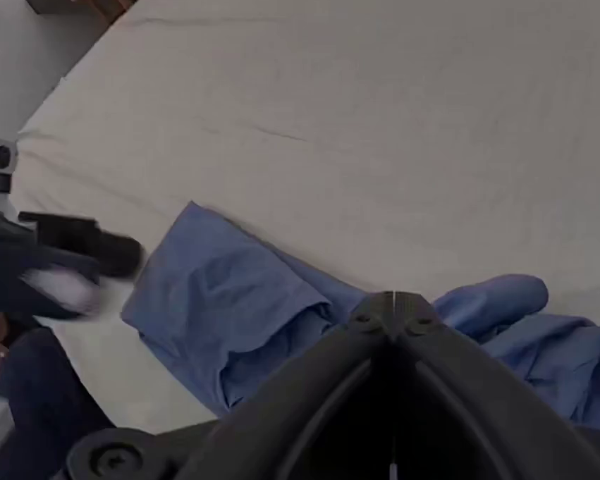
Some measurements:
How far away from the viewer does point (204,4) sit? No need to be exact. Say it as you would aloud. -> Thirty-one inches
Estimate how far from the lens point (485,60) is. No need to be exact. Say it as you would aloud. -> Fourteen inches
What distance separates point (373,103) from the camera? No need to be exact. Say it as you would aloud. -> Sixteen inches
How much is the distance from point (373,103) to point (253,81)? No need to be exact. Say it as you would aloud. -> Eight inches
